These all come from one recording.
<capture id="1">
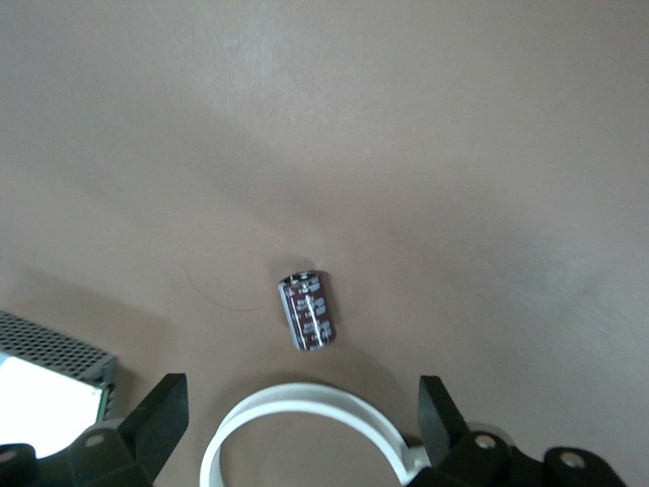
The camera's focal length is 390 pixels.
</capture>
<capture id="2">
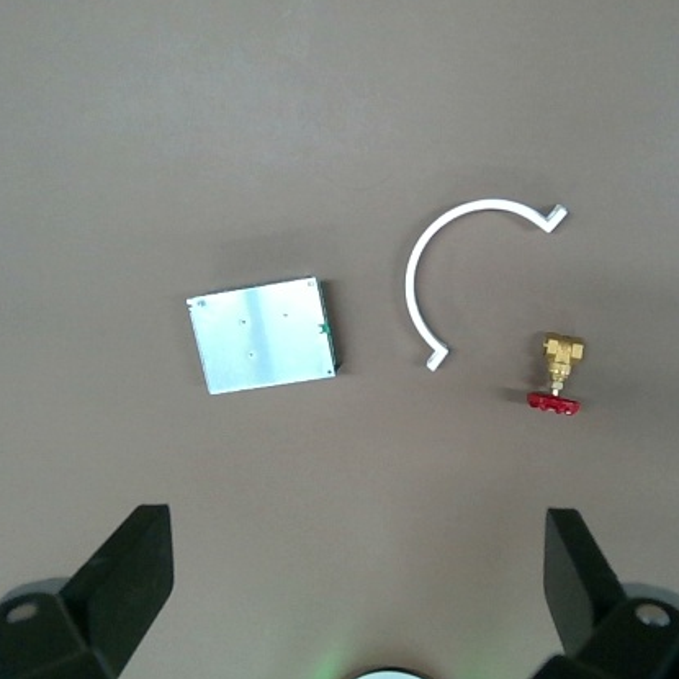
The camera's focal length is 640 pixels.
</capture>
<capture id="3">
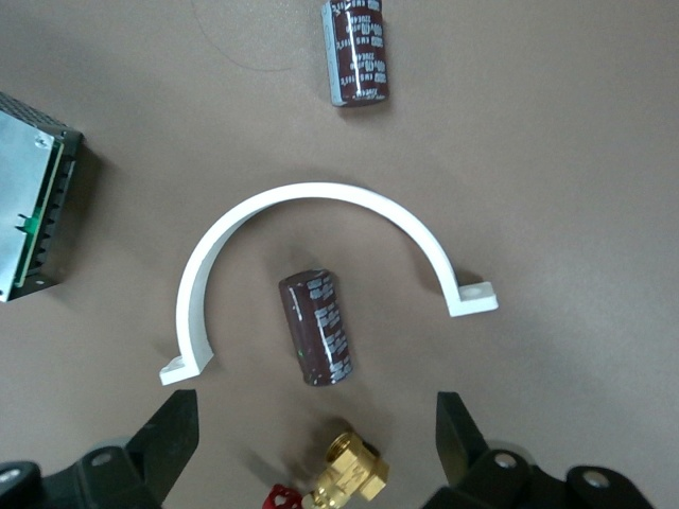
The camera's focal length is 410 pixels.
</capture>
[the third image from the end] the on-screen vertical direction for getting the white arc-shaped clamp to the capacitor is up
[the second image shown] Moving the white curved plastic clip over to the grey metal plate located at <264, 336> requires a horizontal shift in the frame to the left.
